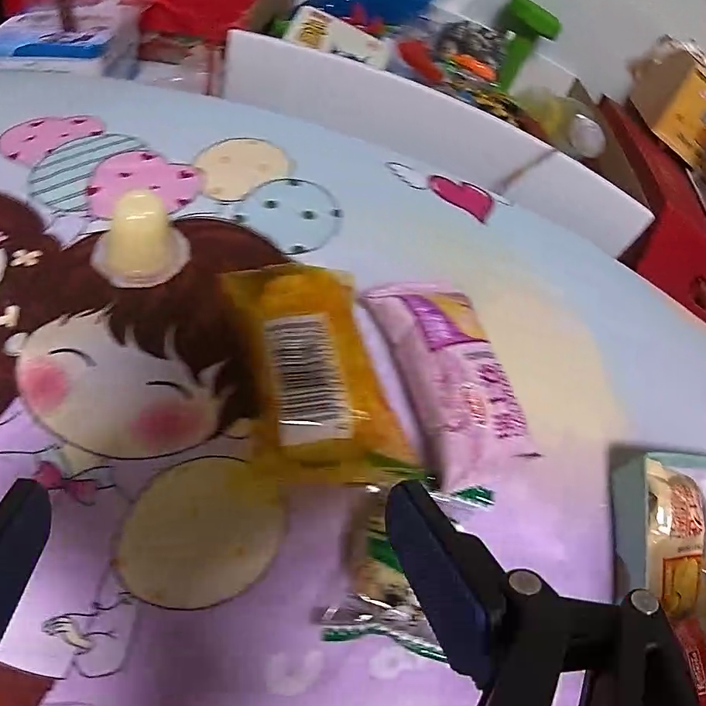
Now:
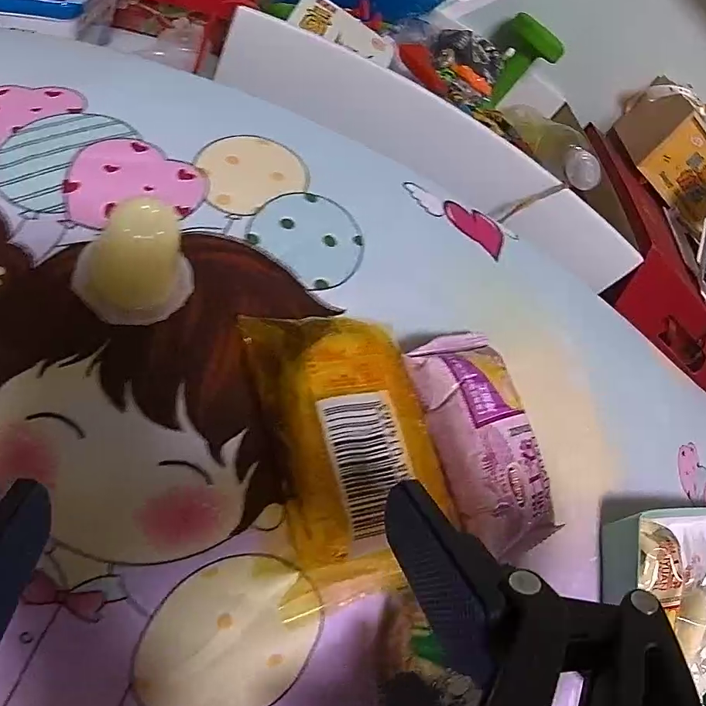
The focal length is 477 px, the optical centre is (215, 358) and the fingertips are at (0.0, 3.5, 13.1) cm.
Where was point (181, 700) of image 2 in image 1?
[155, 582]
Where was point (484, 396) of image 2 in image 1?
[438, 325]
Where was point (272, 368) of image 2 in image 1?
[242, 310]
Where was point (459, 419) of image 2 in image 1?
[415, 347]
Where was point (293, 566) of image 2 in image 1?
[258, 469]
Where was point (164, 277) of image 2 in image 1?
[162, 250]
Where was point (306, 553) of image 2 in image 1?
[272, 461]
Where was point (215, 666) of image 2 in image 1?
[186, 553]
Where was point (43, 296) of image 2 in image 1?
[69, 269]
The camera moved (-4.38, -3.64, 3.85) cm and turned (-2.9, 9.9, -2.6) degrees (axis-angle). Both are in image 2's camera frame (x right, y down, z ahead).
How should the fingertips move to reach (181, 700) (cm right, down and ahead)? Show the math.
In image 1: (155, 582)
Lens distortion: too large to triangulate
Estimated depth ≈ 12.4 cm
Right of the camera ≈ -1.1 cm
Down from the camera ≈ 11.0 cm
Offset = (right, down, depth) - fingertips = (-1.1, 11.0, 12.4) - (0.0, 3.5, 13.1) = (-1.1, 7.5, -0.7) cm
Between the fingers? no
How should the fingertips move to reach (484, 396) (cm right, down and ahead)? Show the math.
In image 1: (438, 325)
Lens distortion: too large to triangulate
Estimated depth ≈ 17.1 cm
Right of the camera ≈ 10.9 cm
Down from the camera ≈ 1.6 cm
Offset = (right, down, depth) - fingertips = (10.9, 1.6, 17.1) - (0.0, 3.5, 13.1) = (10.9, -1.9, 4.0) cm
Between the fingers? no
